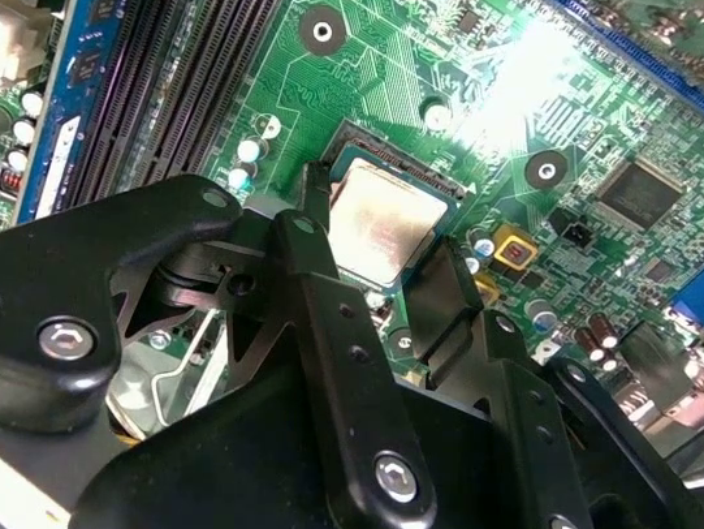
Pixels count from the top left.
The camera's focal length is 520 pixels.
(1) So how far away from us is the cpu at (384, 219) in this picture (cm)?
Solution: 15.0 cm
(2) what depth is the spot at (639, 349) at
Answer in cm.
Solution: 17.8 cm
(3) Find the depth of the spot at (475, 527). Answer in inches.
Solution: 2.8 in
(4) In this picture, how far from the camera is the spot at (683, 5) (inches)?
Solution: 3.0 in
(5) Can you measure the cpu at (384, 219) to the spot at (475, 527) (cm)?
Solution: 9.4 cm
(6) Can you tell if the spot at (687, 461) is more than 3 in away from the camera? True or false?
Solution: true
